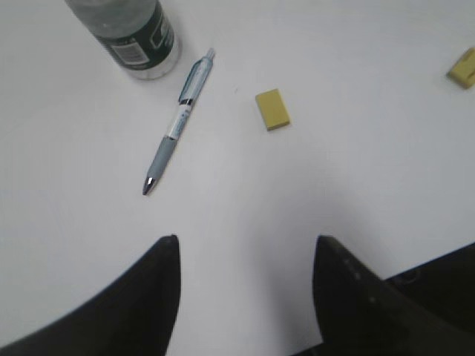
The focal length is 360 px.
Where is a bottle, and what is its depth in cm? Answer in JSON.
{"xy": [134, 30], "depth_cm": 26.6}
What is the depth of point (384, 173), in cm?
30.6
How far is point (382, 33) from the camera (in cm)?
33.2
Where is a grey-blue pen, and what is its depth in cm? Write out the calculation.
Location: (202, 68)
Endpoints: (143, 194), (211, 48)
Span in the image = √((211 - 143)² + (194 - 48)²) = 161 px
Actual span ≈ 14.6 cm
Depth = focal length · actual span / span in the image = 360 · 14.6 / 161 = 32.6 cm
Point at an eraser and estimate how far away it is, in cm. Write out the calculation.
Location: (274, 113)
Endpoints: (266, 92), (279, 127)
Span in the image = √((279 - 266)² + (127 - 92)²) = 37 px
Actual span ≈ 3.3 cm
Depth = focal length · actual span / span in the image = 360 · 3.3 / 37 = 32.1 cm
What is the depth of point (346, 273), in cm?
9.2
